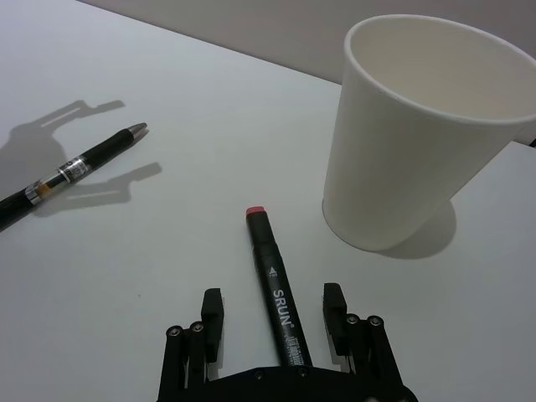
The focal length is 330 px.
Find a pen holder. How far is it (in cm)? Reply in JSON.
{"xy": [413, 143], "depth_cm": 12.7}
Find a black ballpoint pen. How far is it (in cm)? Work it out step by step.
Location: (77, 167)
Opposite edges: (64, 164), (76, 182)
Span in the image = sqrt((76 - 64)**2 + (182 - 164)**2) = 22 px
Actual span ~ 1.4 cm
Distance = focal length * actual span / span in the image = 330 * 1.4 / 22 = 21.0 cm
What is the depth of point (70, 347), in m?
0.168
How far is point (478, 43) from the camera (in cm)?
16.5
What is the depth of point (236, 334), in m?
0.179
